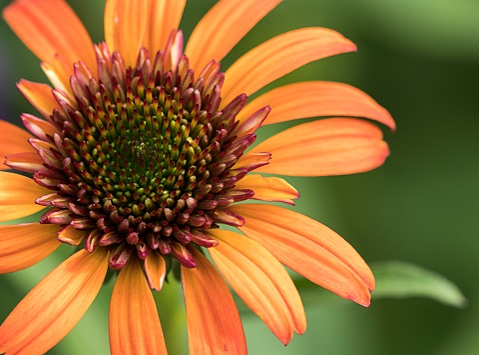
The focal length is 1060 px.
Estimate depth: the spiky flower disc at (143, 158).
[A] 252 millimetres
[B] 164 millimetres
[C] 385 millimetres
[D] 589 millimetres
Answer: [B] 164 millimetres
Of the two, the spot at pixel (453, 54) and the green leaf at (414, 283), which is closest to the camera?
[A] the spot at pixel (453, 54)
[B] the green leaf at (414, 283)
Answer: [B] the green leaf at (414, 283)
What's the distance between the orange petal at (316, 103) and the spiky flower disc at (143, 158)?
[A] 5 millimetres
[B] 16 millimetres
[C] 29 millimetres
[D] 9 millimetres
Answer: [C] 29 millimetres
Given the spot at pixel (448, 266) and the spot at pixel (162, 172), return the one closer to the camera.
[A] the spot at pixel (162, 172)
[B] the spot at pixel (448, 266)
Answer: [A] the spot at pixel (162, 172)
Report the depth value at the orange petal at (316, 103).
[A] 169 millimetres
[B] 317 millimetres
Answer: [A] 169 millimetres
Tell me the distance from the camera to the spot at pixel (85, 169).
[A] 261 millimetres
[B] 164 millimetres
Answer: [B] 164 millimetres
